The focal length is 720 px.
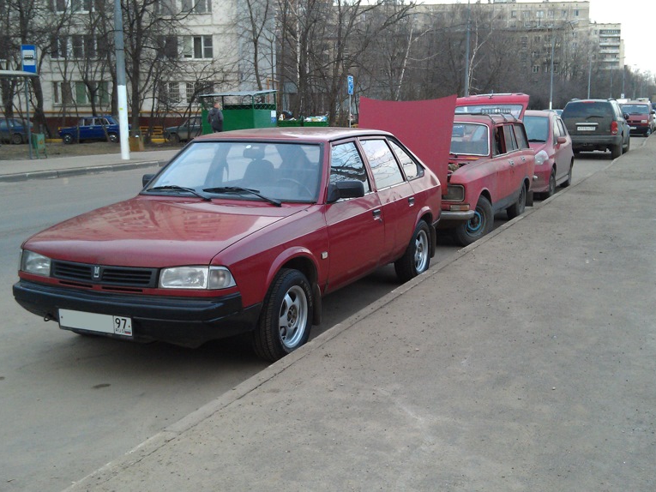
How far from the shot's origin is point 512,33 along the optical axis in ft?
218

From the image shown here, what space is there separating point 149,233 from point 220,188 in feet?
3.57

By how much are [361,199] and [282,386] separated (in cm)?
233

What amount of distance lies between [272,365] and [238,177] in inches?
75.9

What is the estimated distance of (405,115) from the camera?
31.5 ft

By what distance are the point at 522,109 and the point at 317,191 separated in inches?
407

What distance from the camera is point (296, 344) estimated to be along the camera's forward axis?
16.9 ft

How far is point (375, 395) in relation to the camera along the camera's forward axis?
4.03 m

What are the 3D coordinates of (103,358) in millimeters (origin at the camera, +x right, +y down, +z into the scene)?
(-1617, 812, 5195)

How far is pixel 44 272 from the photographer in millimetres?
4808

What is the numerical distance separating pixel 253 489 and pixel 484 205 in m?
7.02

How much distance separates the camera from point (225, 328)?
175 inches

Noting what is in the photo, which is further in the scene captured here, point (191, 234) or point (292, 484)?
point (191, 234)

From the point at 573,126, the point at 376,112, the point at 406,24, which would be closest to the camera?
the point at 376,112

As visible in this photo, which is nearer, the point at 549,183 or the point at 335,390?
the point at 335,390

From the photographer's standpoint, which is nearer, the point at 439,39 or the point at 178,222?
the point at 178,222

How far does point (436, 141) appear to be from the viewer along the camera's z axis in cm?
908

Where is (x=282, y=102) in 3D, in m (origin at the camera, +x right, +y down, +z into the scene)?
(-2.58, -8.15, 40.82)

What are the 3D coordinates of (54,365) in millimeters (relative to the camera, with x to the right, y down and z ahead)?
(-1918, 839, 5066)

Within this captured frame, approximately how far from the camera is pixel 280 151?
19.5 feet

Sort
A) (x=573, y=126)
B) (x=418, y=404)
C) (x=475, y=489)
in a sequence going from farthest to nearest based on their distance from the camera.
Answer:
(x=573, y=126)
(x=418, y=404)
(x=475, y=489)

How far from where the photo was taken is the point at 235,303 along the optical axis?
14.6ft

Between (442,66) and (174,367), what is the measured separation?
55.7 meters
